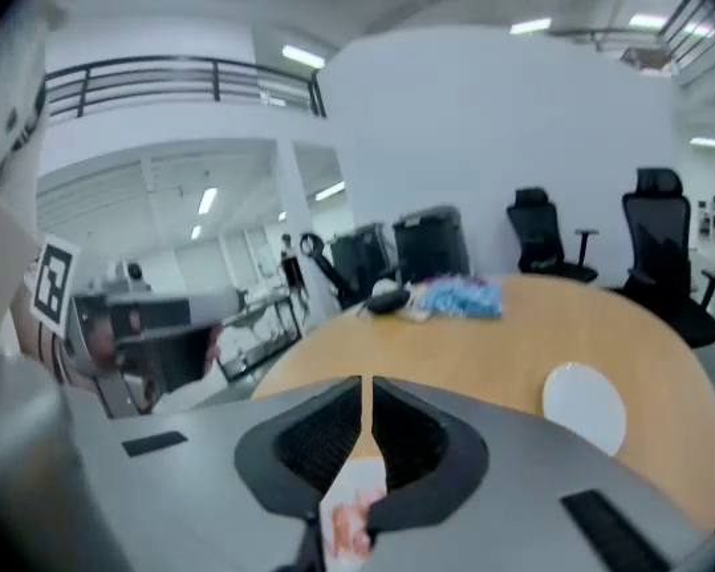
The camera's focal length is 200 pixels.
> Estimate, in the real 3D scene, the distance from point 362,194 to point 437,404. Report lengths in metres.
Around 2.701 m.
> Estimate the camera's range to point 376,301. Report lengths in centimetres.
That's 64.7 cm.
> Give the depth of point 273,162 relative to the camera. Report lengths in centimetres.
It's roughly 202.4 cm from the lens.
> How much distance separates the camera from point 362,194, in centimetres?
Estimated at 246.9 cm.
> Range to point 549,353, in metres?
Around 0.278 m.
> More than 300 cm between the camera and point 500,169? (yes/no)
No.
